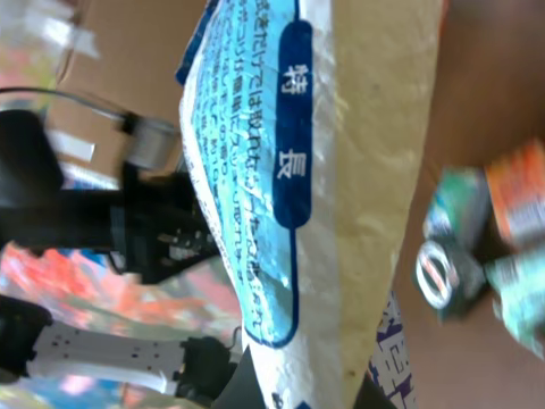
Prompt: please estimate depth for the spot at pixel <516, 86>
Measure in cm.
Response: 39.6

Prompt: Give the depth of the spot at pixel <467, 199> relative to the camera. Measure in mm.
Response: 355

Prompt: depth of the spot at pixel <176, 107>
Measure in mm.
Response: 949

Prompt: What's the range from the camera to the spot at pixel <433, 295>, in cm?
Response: 34.6

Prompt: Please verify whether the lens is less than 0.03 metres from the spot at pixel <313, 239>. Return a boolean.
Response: false

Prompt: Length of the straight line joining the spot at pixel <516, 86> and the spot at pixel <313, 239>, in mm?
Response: 444

